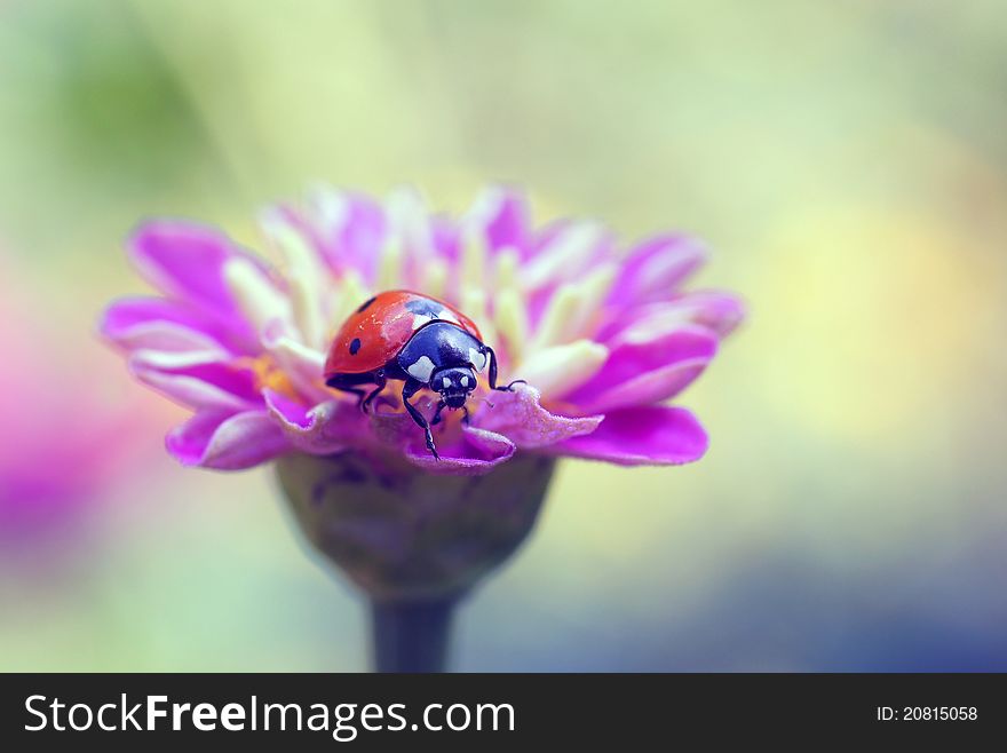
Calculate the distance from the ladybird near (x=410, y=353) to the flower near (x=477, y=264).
~1 cm
